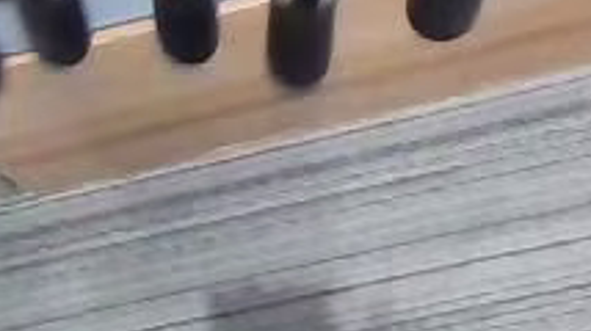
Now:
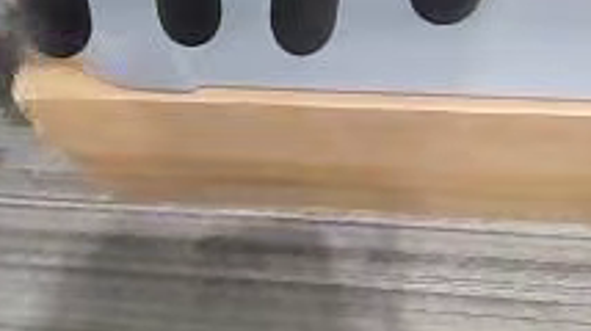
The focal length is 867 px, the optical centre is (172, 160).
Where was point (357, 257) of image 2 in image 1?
[273, 180]
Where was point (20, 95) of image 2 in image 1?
out of view
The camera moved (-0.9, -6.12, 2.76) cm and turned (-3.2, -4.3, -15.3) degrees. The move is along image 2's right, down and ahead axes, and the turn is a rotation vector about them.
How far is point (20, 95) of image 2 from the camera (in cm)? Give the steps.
Match in image 1: out of view, so can't triangulate
Depth by eye ≈ 47.0 cm
